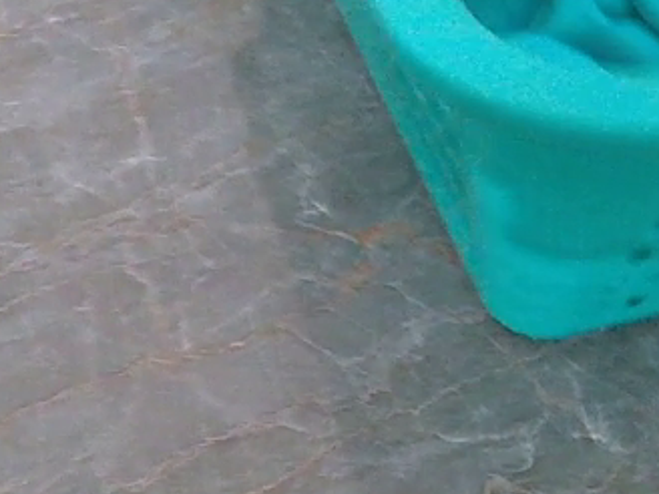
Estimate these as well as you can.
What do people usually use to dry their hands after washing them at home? A towel.
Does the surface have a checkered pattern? No, it has irregular, marble-like veins rather than checks.
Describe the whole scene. Part of a teal container with rounded edges sits at the upper right on a grey, marble-like surface. The surface has whitish and rusty-orange veins, and a darker shadowed area lies beside the container. The rest of the surface in view is bare.
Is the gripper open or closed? Can't tell, no gripper is visible.
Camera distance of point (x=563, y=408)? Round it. 19 cm.
